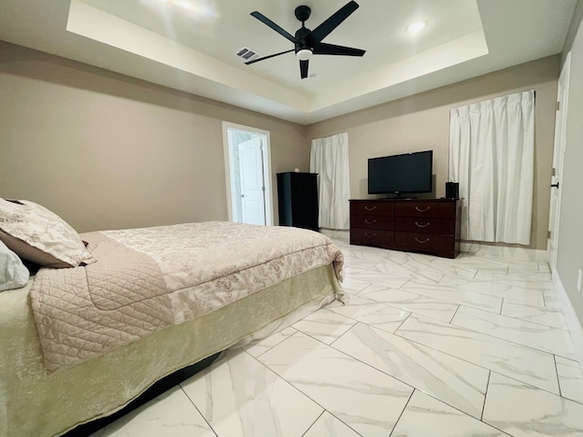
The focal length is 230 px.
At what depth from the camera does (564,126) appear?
2.03m

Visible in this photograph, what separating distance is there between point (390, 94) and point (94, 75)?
12.3ft

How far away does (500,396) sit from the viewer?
102cm

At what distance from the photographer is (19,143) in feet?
7.08

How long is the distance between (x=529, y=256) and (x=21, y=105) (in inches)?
221

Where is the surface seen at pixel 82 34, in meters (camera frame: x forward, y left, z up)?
(2.06, 1.83, 1.62)

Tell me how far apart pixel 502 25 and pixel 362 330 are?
9.54 feet

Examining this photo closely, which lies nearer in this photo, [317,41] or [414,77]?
[317,41]

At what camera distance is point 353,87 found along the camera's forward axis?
11.7 feet

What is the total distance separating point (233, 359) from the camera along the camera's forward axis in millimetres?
1331

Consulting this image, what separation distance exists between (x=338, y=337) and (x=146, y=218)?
265 cm

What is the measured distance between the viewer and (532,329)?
1479mm

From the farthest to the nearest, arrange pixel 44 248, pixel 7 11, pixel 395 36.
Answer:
pixel 395 36, pixel 7 11, pixel 44 248

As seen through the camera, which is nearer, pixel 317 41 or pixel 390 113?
pixel 317 41

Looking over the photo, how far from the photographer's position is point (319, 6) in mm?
2146

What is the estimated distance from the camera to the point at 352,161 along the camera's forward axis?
430cm

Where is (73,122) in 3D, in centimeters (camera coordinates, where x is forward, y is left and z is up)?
(241, 224, 99)

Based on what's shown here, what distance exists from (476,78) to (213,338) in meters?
4.15

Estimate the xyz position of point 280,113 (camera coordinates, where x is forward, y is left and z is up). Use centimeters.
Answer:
(415, 19, 188)

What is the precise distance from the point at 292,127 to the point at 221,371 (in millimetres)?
4376

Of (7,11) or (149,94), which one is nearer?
(7,11)

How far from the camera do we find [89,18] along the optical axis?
210 cm

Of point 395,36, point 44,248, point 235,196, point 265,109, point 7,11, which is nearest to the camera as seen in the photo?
point 44,248
